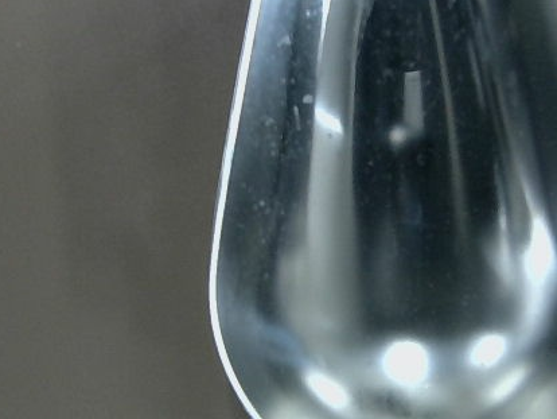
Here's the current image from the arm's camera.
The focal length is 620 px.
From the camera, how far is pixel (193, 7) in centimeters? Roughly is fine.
19
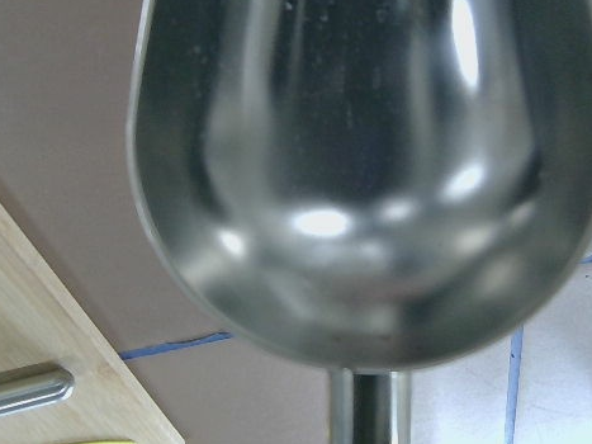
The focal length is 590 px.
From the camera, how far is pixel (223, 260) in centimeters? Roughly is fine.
10
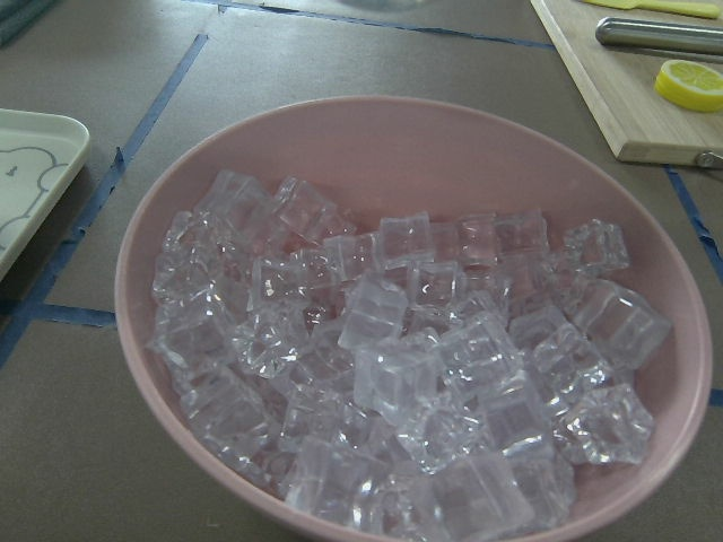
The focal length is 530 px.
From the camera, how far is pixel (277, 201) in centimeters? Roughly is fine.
24
